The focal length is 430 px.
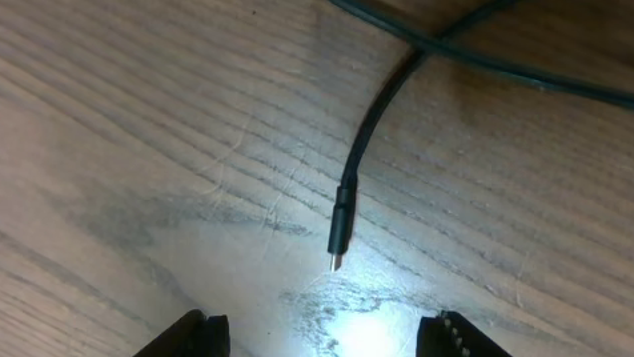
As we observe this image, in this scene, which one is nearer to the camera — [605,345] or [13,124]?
[605,345]

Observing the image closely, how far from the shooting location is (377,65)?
152 mm

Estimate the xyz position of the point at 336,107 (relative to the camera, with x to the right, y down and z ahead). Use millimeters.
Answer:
(7, -26, 159)

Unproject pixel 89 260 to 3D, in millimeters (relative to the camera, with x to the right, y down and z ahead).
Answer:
(-105, 38, 200)

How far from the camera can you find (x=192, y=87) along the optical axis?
16.9cm

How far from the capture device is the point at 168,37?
16.6 centimetres

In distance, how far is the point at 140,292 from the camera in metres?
0.198

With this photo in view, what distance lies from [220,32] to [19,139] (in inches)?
4.23

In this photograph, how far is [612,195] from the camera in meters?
0.145

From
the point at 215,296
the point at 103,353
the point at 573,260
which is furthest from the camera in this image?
the point at 103,353

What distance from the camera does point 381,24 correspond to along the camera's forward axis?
0.148 meters

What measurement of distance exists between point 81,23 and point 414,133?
13.7 cm

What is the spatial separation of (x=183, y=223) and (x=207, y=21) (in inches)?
3.22

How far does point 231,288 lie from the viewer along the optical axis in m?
0.187

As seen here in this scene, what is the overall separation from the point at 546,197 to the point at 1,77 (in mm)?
225

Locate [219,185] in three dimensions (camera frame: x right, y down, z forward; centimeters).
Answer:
(-4.0, 0.3, 17.7)

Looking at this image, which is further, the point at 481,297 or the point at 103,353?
the point at 103,353

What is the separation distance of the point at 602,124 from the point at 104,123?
0.187 metres

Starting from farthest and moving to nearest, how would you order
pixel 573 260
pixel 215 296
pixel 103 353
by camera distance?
1. pixel 103 353
2. pixel 215 296
3. pixel 573 260

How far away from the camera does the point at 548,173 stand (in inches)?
5.82

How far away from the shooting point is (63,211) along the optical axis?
0.645 feet

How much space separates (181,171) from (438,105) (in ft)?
0.342

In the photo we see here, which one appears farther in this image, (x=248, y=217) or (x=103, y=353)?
(x=103, y=353)
